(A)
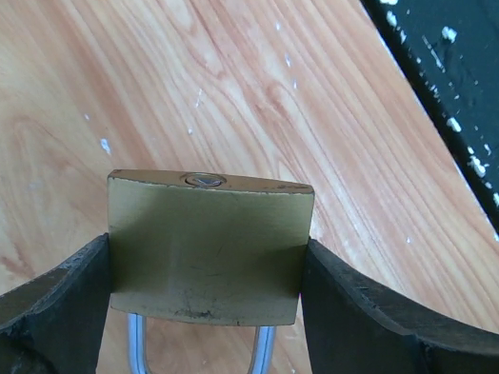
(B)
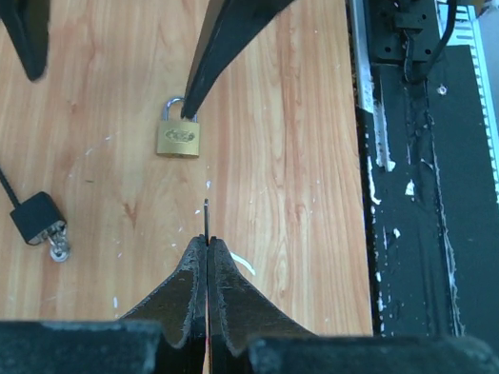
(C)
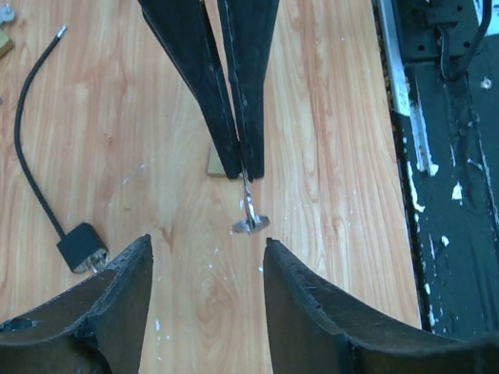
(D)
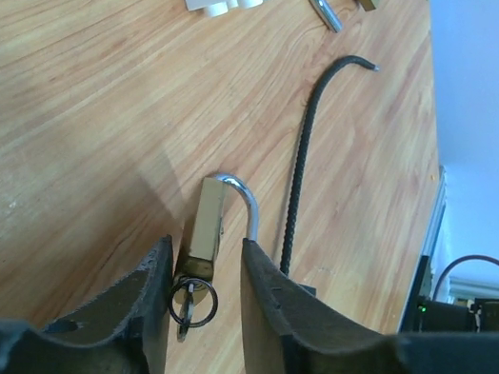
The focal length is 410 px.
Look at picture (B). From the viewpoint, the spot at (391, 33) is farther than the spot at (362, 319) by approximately 7.5 centimetres.
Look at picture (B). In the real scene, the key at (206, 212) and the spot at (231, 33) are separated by 20.3 centimetres, point to point.
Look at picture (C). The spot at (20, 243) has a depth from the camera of 35.8 centimetres.
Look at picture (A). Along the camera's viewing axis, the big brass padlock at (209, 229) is 12.8 centimetres out.
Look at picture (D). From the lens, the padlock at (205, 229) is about 15.5 centimetres away.
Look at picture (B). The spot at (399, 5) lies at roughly 42.9 centimetres from the camera.
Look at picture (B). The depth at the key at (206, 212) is 34.3 centimetres.
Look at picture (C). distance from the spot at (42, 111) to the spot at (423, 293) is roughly 38.8 centimetres
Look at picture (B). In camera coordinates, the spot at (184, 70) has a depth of 38.9 centimetres.
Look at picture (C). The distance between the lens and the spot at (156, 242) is 35.6 centimetres.
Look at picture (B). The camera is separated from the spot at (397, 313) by 35.2 centimetres.
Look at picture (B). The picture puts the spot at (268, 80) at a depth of 39.8 centimetres.
